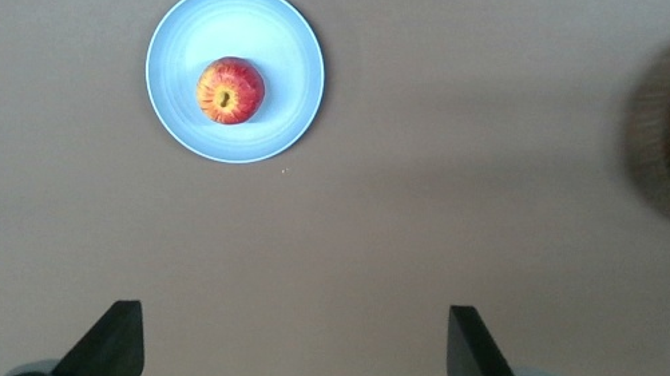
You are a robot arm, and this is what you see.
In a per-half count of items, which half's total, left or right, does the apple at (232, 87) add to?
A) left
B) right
A) left
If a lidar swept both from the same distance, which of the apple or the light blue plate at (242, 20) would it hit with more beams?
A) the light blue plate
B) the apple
A) the light blue plate
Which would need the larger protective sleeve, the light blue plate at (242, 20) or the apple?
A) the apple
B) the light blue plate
B) the light blue plate
